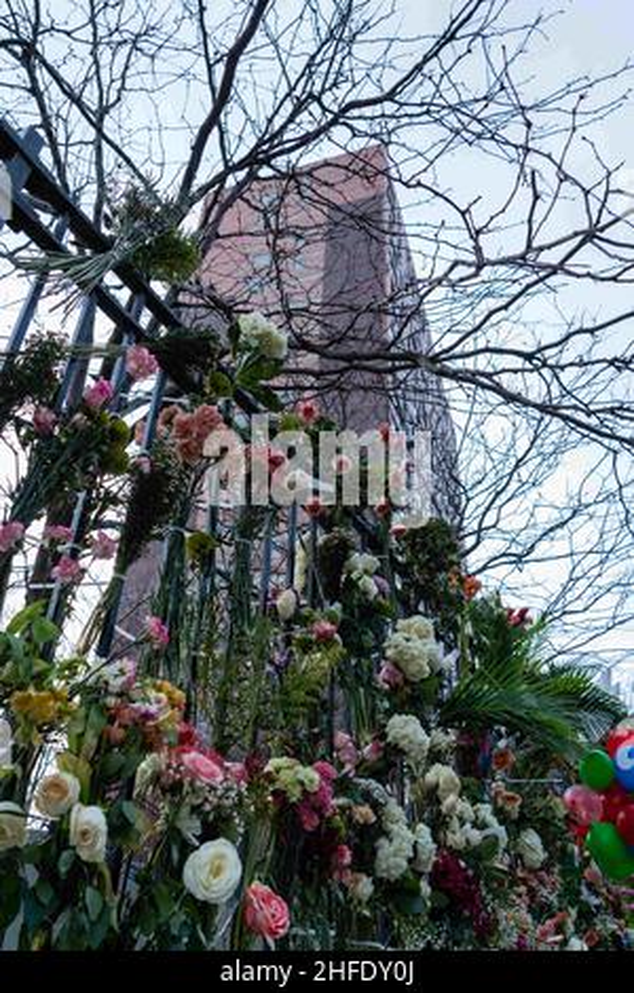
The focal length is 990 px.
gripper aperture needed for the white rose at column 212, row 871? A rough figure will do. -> approx. 9 cm
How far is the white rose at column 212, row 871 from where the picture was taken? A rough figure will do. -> approx. 139 cm
